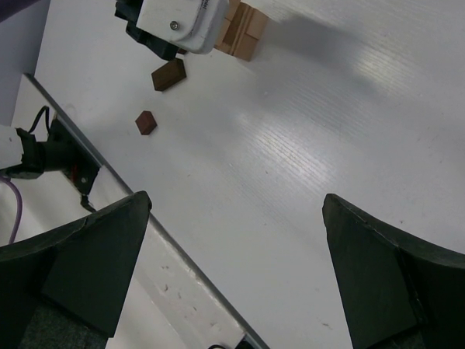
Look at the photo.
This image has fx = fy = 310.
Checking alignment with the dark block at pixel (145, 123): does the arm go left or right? Left
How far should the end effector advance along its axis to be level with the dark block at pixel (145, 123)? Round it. Around 29 cm
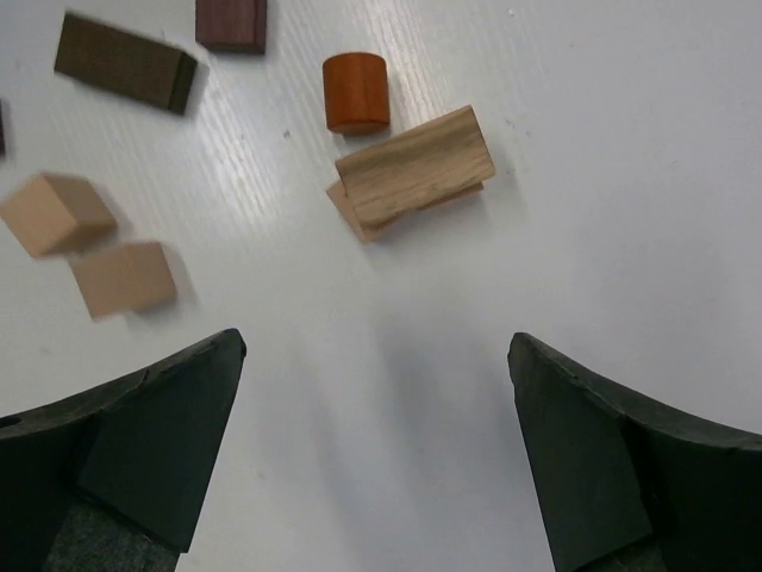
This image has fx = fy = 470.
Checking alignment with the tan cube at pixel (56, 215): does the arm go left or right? Left
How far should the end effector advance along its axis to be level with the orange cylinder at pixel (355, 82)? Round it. Around 11 cm
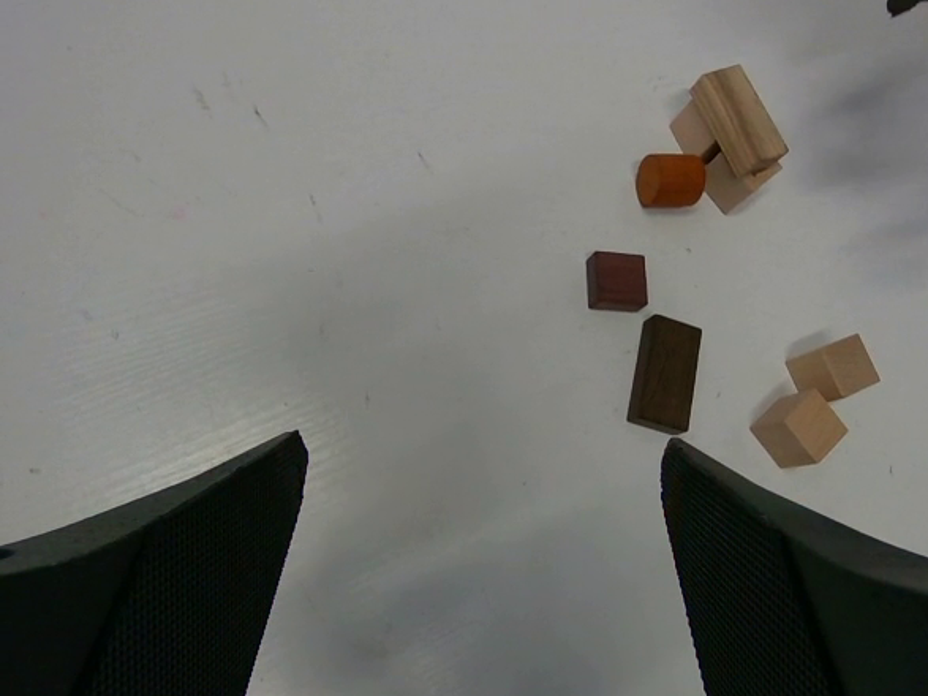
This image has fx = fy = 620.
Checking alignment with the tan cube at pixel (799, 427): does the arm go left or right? Right
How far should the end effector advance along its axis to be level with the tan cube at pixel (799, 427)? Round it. Around 11 cm
